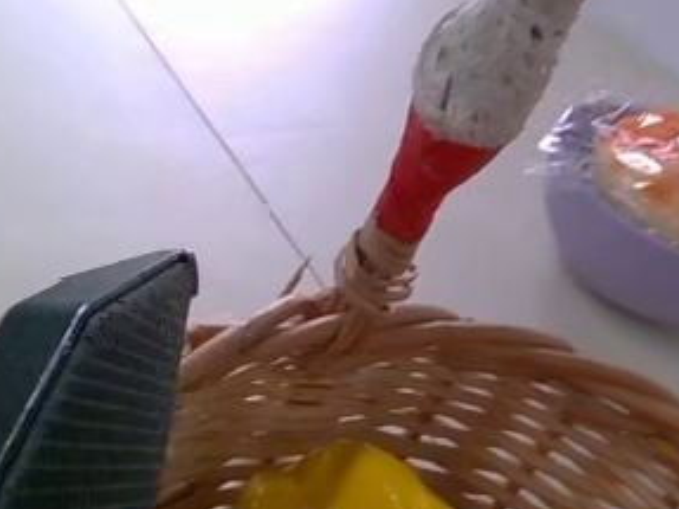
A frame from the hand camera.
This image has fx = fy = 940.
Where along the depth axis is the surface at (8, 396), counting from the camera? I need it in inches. 3
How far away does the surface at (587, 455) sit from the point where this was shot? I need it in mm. 231
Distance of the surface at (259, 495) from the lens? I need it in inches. 8
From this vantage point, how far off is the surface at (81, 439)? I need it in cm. 7
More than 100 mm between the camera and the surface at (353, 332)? yes
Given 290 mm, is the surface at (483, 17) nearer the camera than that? yes
